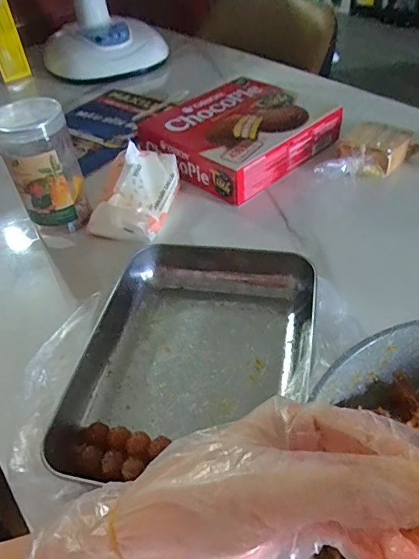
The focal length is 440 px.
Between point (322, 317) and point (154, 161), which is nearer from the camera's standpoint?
point (322, 317)

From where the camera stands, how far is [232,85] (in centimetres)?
74.6

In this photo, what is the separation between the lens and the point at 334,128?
0.677 meters

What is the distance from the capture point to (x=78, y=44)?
1.006m

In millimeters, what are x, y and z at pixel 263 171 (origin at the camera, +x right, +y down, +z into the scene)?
(75, -149, 610)

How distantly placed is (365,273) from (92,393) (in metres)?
0.402

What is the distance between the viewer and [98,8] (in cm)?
101.0

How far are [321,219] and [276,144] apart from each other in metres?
0.122

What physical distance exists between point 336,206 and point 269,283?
199mm

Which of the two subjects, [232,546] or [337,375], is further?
[337,375]

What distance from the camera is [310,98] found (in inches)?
28.38

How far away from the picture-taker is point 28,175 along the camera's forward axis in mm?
528

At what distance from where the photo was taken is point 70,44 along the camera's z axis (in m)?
1.005

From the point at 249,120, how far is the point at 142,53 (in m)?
0.491

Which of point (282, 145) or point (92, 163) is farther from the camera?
point (92, 163)

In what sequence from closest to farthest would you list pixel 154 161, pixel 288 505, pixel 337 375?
pixel 288 505 → pixel 337 375 → pixel 154 161

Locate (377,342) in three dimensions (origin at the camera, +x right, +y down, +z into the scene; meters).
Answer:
(0.129, 0.048, 0.338)

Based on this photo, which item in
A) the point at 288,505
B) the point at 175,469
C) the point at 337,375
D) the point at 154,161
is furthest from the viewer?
the point at 154,161

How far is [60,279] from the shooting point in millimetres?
587

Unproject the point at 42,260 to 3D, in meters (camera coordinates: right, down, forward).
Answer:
(-0.220, -0.025, 0.581)

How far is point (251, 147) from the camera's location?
1.967ft

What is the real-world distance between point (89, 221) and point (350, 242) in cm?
35.2

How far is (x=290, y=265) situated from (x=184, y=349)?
0.138 m
